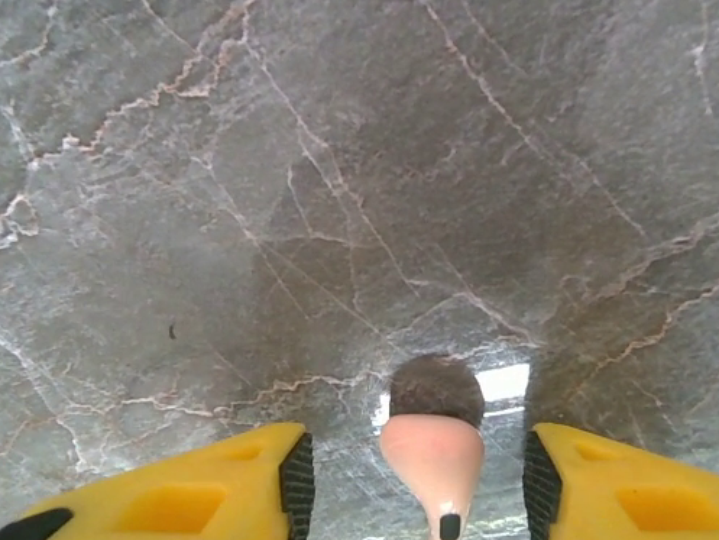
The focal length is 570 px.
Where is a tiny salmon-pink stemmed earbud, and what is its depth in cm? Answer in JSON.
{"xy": [434, 453], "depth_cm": 8.3}
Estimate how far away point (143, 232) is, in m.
0.087
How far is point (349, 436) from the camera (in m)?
0.098
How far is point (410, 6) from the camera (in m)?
0.070
